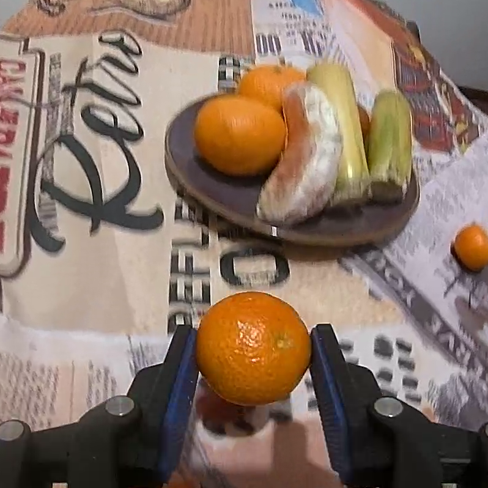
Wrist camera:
Q1. Determine whether the tiny orange fruit seen at (x=254, y=340) is wider than 50 millimeters.
(a) No (b) Yes
A1. a

Q2. What's the z-distance of the dark round plate from the camera?
(a) 360 millimeters (b) 782 millimeters (c) 531 millimeters (d) 245 millimeters
A2. d

Q3. Find the depth of the printed retro newspaper cloth.
(a) 82 millimeters (b) 135 millimeters (c) 367 millimeters (d) 223 millimeters
A3. d

